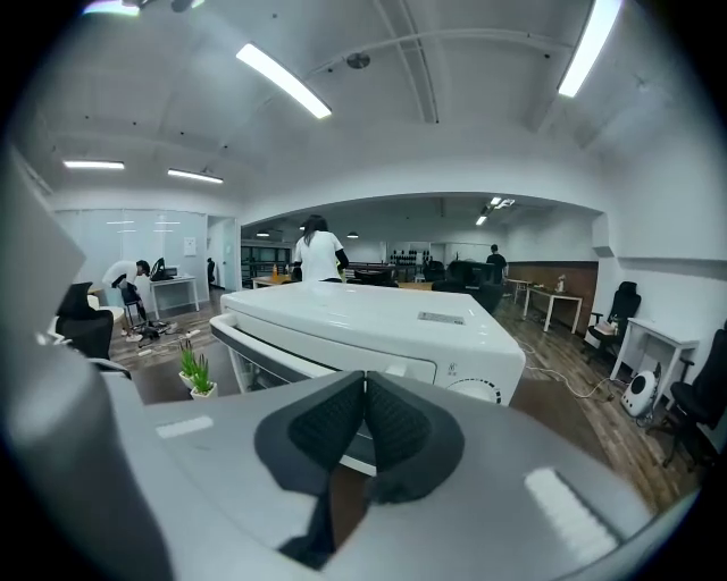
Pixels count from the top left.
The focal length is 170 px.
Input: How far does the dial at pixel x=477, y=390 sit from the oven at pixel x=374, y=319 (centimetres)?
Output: 11.2 cm
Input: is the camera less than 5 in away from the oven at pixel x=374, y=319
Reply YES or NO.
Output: NO
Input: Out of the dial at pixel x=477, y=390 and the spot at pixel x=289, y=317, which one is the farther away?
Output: the spot at pixel x=289, y=317
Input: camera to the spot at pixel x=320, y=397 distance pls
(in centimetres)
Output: 7.1 cm
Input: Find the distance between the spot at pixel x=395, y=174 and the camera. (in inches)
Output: 86.2 in
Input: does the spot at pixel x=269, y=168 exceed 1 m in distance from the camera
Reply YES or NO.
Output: YES
